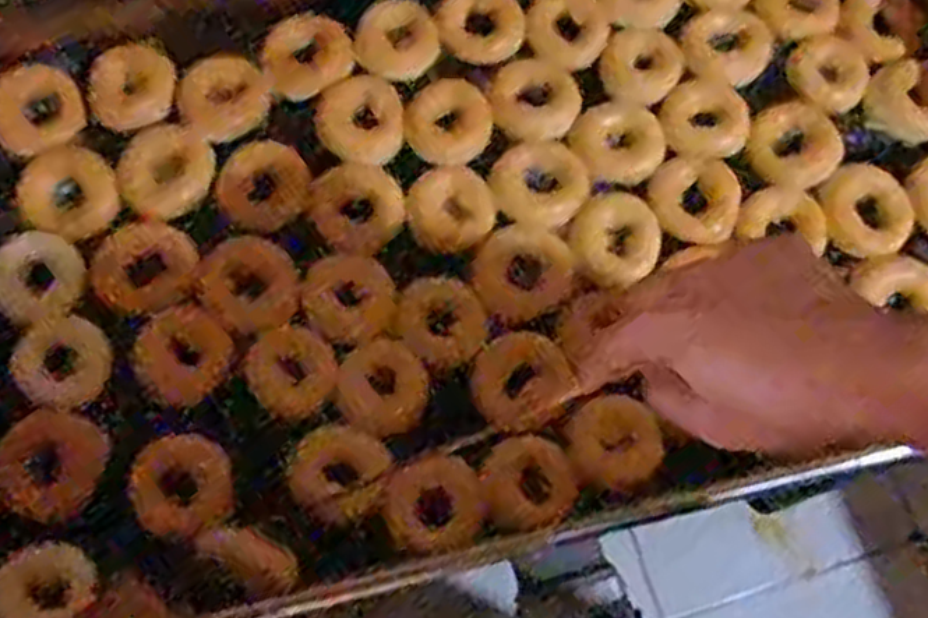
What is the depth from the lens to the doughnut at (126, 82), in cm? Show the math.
Opposite edges: (131, 42), (131, 133)
Real span across the line of sight ~ 7.4 cm
Apparent span = 133 - 42 = 91 px
Focal length ~ 1040 px
Distance from the camera = focal length * real span / apparent span = 1040 * 7.4 / 91 = 84.6 cm
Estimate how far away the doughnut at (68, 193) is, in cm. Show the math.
Opposite edges: (16, 193), (119, 193)
Real span across the line of sight ~ 8.0 cm
Apparent span = 119 - 16 = 103 px
Distance from the camera = focal length * real span / apparent span = 1040 * 8.0 / 103 = 80.8 cm
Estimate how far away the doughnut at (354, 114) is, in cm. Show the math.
Opposite edges: (361, 73), (361, 164)
Real span across the line of sight ~ 7.2 cm
Apparent span = 164 - 73 = 91 px
Distance from the camera = focal length * real span / apparent span = 1040 * 7.2 / 91 = 82.3 cm
